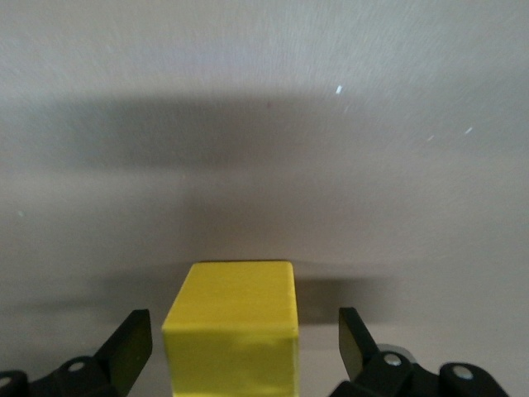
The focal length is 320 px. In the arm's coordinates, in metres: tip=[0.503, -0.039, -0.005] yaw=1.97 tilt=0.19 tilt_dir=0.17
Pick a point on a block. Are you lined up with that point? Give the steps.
Block: at (230, 330)
Where the gripper would land: (245, 316)
Error right in the picture ≈ -0.001 m
Error up in the picture ≈ 0.025 m (measured in the arm's xy plane; from this camera angle, the point appears below the landing spot)
Picture right, in the arm's axes = (cos(yaw), sin(yaw)) = (cos(1.97), sin(1.97)) = (-0.389, 0.921)
Picture up, in the arm's axes = (-sin(yaw), cos(yaw)) = (-0.921, -0.389)
Move = error right * picture right + error up * picture up = -0.001 * (-0.389, 0.921) + 0.025 * (-0.921, -0.389) = (-0.023, -0.011) m
Target = tip + move = (0.503, -0.039) + (-0.023, -0.011) = (0.480, -0.050) m
Length of the move = sqrt((-0.023)^2 + (-0.011)^2) = 0.025 m
Lined up (within 0.02 m)? 0.025 >= 0.02, so no
